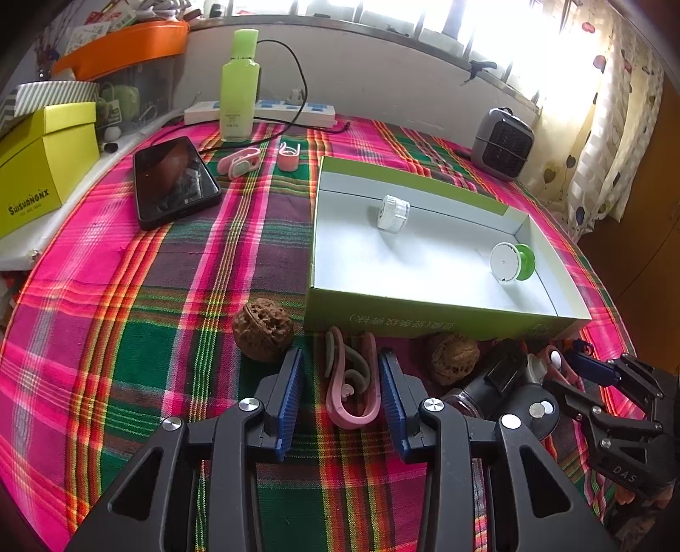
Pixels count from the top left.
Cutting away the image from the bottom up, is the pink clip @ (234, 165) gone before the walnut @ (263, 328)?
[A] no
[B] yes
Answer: [A]
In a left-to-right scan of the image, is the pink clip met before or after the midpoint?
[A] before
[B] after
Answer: [A]
